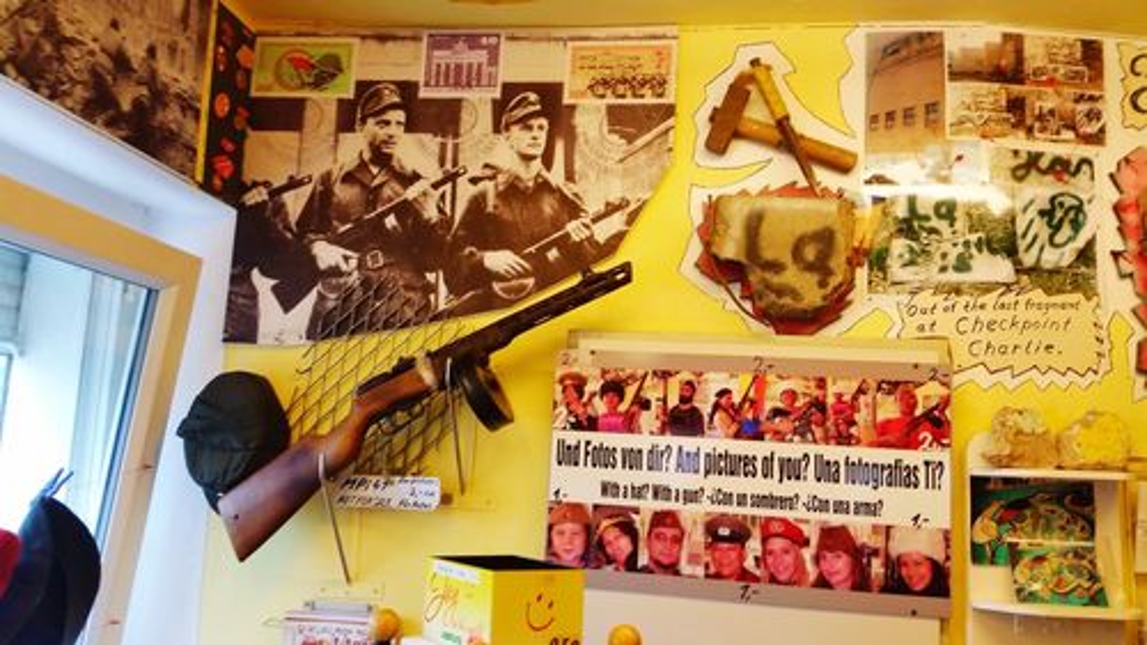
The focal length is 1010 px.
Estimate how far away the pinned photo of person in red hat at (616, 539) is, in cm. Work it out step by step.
Edge pixels: (615, 507), (615, 571)
Actual size ≈ 11.3 cm
Size in the image = 571 - 507 = 64 px
Depth = focal length × actual size / size in the image = 1010 × 11.3 / 64 = 178.3 cm
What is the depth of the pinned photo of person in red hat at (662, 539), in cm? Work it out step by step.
Edge pixels: (669, 510), (662, 574)
Actual size ≈ 11.2 cm
Size in the image = √((669 - 662)² + (574 - 510)²) = 64 px
Depth = focal length × actual size / size in the image = 1010 × 11.2 / 64 = 176.8 cm
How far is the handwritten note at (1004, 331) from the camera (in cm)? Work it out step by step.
Edge pixels: (899, 334), (1108, 334)
Actual size ≈ 37.1 cm
Size in the image = 1108 - 899 = 209 px
Depth = focal length × actual size / size in the image = 1010 × 37.1 / 209 = 179.3 cm
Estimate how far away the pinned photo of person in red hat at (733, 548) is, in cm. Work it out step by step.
Edge pixels: (730, 514), (730, 580)
Actual size ≈ 11.5 cm
Size in the image = 580 - 514 = 66 px
Depth = focal length × actual size / size in the image = 1010 × 11.5 / 66 = 176.0 cm
